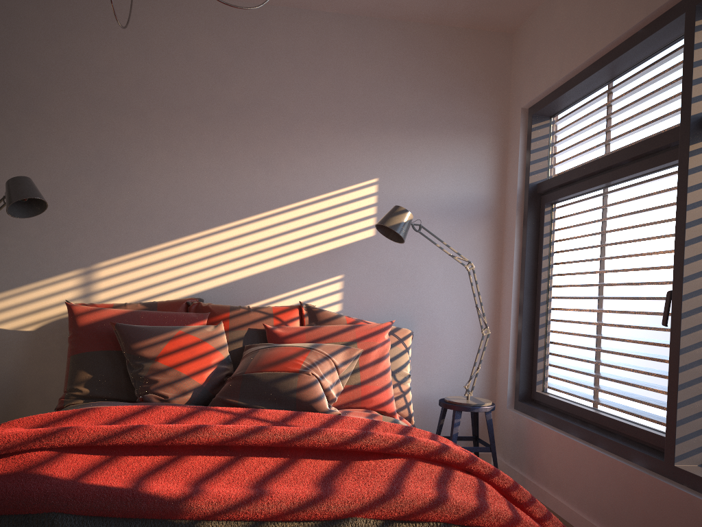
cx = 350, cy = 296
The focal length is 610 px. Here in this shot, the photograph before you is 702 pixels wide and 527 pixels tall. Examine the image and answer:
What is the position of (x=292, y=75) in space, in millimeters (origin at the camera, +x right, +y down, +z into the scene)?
(-376, -1417, 3893)

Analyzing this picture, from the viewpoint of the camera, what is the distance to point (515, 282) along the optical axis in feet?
12.8

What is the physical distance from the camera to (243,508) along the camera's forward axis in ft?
5.46

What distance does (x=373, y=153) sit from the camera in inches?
156

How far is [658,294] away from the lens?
8.97 feet

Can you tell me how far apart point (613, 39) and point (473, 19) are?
1.28 meters

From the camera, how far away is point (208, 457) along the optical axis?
6.21 feet

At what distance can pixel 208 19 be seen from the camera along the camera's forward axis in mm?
3815

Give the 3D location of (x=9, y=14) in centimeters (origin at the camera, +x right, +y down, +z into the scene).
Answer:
(-205, -170, 365)

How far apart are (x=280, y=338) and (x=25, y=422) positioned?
1448mm

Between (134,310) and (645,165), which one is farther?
(134,310)

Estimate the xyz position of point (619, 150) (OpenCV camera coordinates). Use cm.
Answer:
(132, -72, 298)

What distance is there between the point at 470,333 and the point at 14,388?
288cm

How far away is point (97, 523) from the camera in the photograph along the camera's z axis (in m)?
1.59

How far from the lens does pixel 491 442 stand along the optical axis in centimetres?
353

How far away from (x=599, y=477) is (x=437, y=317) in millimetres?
1519

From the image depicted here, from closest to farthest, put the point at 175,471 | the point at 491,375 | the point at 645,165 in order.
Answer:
the point at 175,471 → the point at 645,165 → the point at 491,375

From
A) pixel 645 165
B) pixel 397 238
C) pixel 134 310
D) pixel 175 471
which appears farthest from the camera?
pixel 397 238

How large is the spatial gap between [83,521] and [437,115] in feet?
10.8

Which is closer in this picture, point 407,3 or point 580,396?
point 580,396

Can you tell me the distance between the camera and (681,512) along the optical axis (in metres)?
2.27

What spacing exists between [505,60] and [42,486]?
374 cm

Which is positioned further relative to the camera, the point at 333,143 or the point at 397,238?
the point at 333,143
